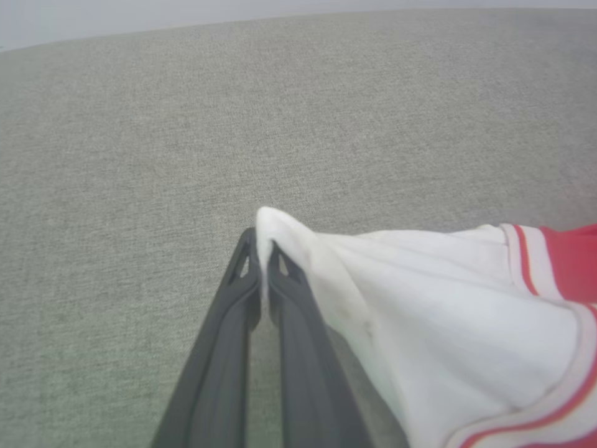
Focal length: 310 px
[request] I'm trying to figure out if point (x=188, y=113) or point (x=436, y=27) is closer to the camera. Which?
Options: point (x=436, y=27) | point (x=188, y=113)
[reply] point (x=188, y=113)
[request] Give me the direct distance from point (x=436, y=27) to point (x=188, y=113).
Options: 1.2 inches | 10.7 inches | 2.4 inches | 5.1 inches
[reply] 10.7 inches
[request] Find the depth of point (x=33, y=324).
Options: 16.5 inches | 7.4 inches | 5.0 inches | 11.0 inches
[reply] 5.0 inches
[request] Order point (x=557, y=180) and point (x=342, y=60) by distance to the camera: which is closest?
Options: point (x=342, y=60) | point (x=557, y=180)
[reply] point (x=557, y=180)
[request] How far is point (x=342, y=60) located from point (x=402, y=99)?
Options: 1.3 inches | 2.8 inches
[reply] 2.8 inches
[request] Point (x=530, y=150) is how far from the camera?
Options: 16.1 inches | 7.9 inches | 67.2 inches | 32.9 inches
[reply] 7.9 inches
[request] Depth of point (x=402, y=99) from the viewer?
Options: 8.8 inches | 6.2 inches | 12.6 inches | 4.4 inches
[reply] 8.8 inches
[request] Distance of point (x=557, y=180) relative to point (x=530, y=150)?
Options: 3.5 inches | 1.5 inches | 2.3 inches | 1.0 inches
[reply] 1.0 inches
